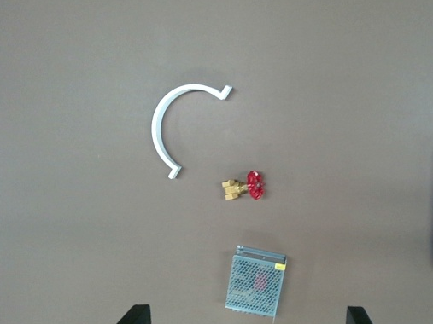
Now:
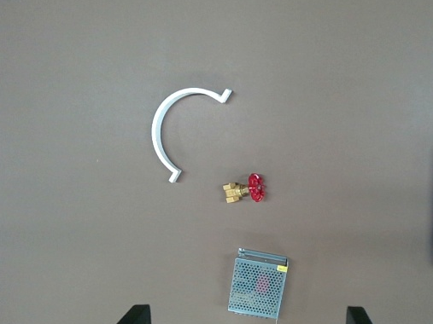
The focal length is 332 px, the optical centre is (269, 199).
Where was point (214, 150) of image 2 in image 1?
[214, 147]
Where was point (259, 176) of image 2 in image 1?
[258, 174]
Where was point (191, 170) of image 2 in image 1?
[191, 166]
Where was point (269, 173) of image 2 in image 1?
[268, 170]
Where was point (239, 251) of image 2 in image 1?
[238, 248]
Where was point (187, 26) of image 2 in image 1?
[188, 21]
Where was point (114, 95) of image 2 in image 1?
[114, 91]
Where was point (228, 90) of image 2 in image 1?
[228, 87]
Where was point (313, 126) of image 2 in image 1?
[314, 124]
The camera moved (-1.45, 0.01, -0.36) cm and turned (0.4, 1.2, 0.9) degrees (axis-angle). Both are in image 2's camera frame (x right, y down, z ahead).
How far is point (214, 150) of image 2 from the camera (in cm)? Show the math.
Same point in image 1: (214, 147)
Lens distortion: small
Without the rotation = (214, 147) rotated by (-0.4, -1.2, -0.9) degrees = (206, 150)
Parallax in x = 206 − 214 = -8 px, too small to triangulate
Depth by eye ≈ 62.0 cm
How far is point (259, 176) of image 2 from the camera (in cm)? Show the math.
Same point in image 1: (258, 174)
Lens distortion: small
Without the rotation = (258, 174) rotated by (-0.4, -1.2, -0.9) degrees = (251, 177)
Parallax in x = 251 − 259 = -8 px, too small to triangulate
Depth by eye ≈ 60.3 cm
